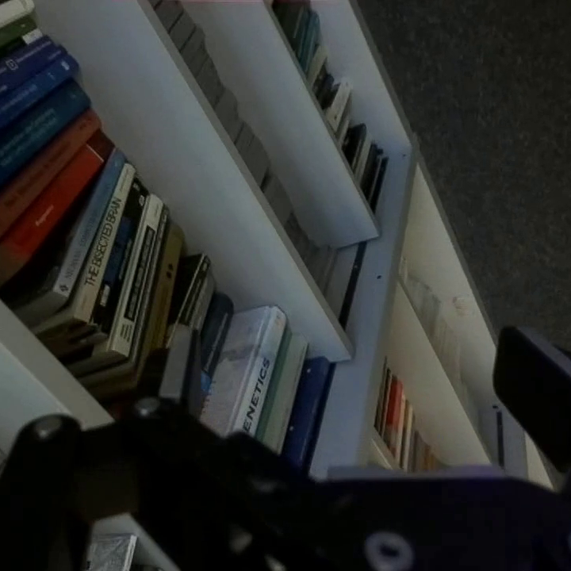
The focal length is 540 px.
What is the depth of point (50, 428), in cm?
10.8
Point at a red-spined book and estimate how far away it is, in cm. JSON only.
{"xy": [9, 254], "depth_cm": 56.6}
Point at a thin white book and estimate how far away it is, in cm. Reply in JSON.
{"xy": [235, 399], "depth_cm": 70.1}
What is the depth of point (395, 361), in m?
1.266
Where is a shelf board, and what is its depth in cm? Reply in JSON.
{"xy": [249, 48], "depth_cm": 94.4}
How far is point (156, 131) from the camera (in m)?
0.694
